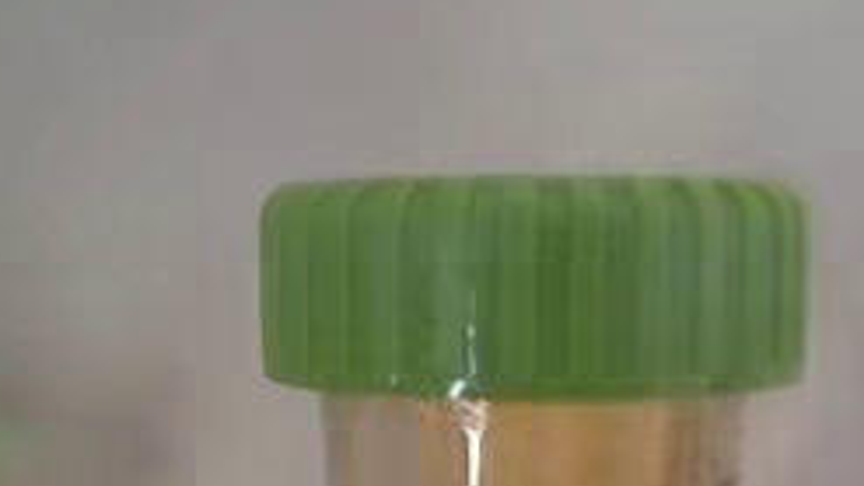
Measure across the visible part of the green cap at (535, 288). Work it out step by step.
Physical span ≈ 1.2 cm
Opposite edges: (535, 180), (535, 396)
Span in pixels = 396 − 180 = 216 px
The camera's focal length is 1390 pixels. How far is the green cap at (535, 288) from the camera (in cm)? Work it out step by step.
Distance = focal length × physical span / span in pixels = 1390 × 1.2 / 216 = 7.7 cm
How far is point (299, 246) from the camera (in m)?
0.087
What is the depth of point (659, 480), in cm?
8.3
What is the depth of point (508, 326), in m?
0.080
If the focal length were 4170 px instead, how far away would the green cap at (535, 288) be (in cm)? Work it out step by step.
Distance = focal length × physical span / span in pixels = 4170 × 1.2 / 216 = 23.2 cm
